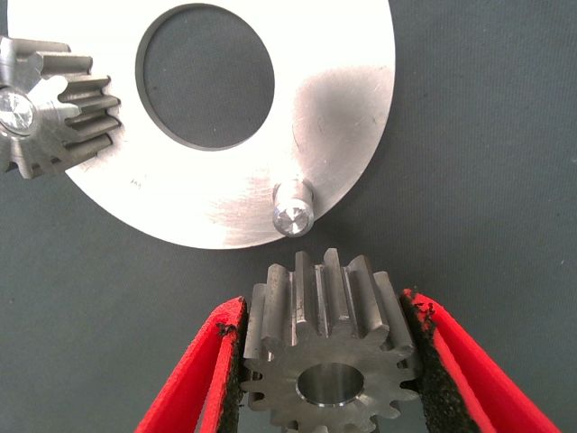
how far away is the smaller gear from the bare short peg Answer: around 0.055m
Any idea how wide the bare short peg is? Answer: around 0.014m
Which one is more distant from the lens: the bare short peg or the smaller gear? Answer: the bare short peg
